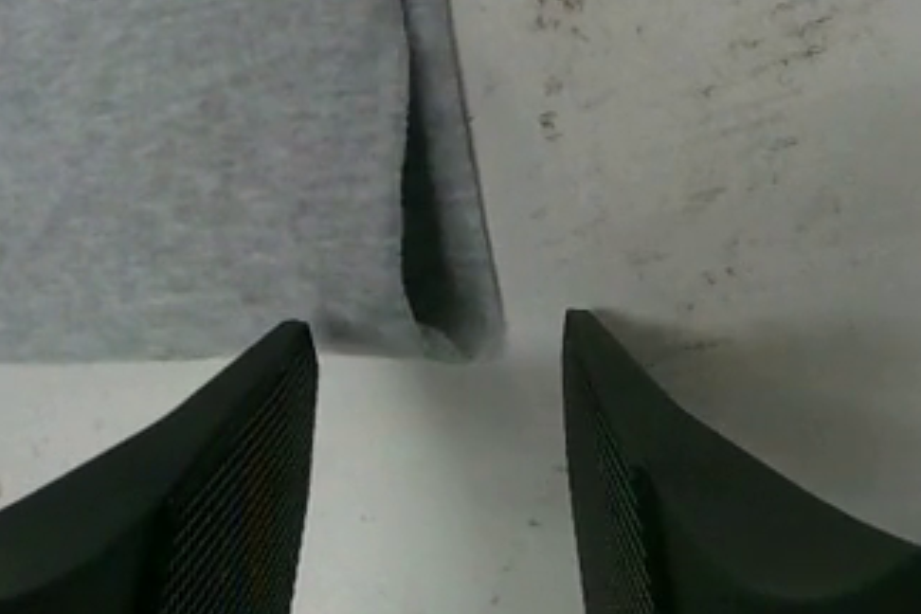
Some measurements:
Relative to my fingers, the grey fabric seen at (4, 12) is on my left.
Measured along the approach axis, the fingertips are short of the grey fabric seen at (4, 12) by 91 millimeters.
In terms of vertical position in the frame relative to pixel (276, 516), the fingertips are further up.
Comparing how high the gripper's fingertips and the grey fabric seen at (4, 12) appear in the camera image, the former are lower.
